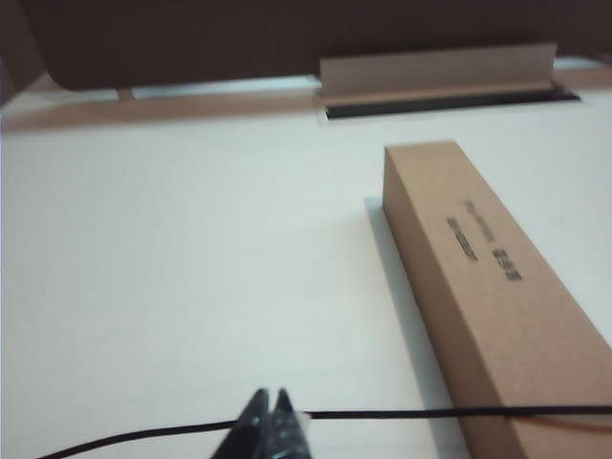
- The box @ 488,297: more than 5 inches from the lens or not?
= Yes.
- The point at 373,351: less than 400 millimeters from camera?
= Yes.
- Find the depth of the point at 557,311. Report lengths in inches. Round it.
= 9
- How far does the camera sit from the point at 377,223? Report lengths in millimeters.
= 415
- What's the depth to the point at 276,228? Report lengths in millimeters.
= 416
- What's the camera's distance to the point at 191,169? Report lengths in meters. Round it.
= 0.52
